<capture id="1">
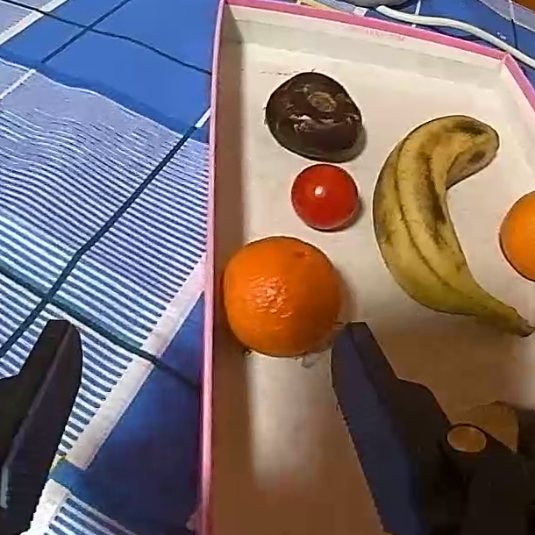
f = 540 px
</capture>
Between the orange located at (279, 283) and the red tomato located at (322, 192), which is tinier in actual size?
The red tomato
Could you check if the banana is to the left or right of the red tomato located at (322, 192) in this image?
Right
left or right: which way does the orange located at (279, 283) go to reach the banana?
Right
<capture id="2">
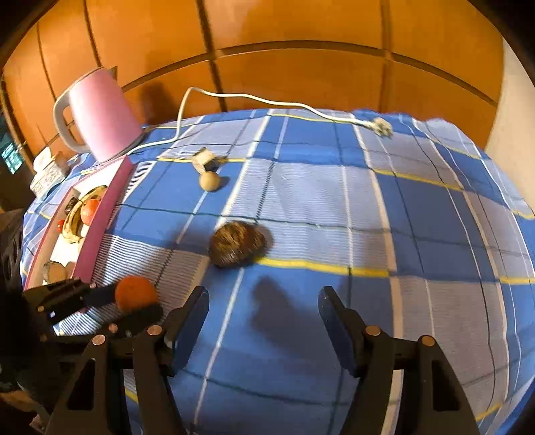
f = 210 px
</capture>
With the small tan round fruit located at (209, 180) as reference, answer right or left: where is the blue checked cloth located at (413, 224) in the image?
Right
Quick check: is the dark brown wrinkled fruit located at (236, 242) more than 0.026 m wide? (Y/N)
Y
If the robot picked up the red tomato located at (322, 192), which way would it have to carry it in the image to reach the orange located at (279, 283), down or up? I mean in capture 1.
Down
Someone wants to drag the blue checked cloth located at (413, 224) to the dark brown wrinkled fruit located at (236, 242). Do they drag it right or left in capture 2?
Left
